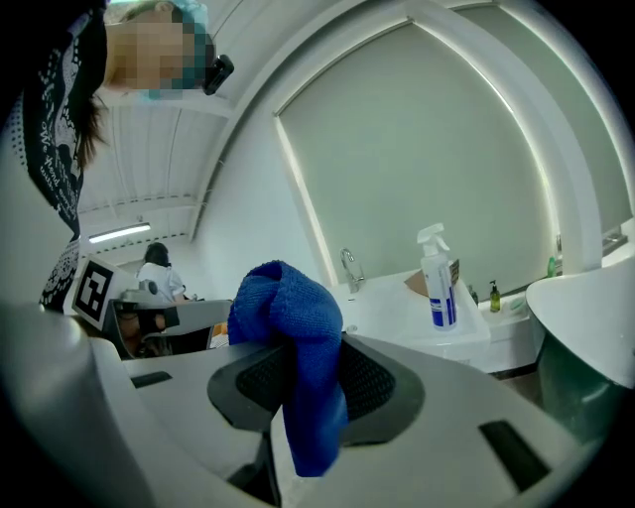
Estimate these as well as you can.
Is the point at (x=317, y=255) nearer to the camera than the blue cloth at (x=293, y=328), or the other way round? The blue cloth at (x=293, y=328) is the nearer one.
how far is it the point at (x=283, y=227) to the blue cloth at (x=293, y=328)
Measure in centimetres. Around 124.3 cm, point to point.
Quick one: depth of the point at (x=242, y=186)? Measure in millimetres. It's 1530 mm away.
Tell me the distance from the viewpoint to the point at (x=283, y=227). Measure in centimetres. I'd say 125.0 cm.
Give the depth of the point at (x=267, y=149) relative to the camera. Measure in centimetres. That's 120.0 cm.
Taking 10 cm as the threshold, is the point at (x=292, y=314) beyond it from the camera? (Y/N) N
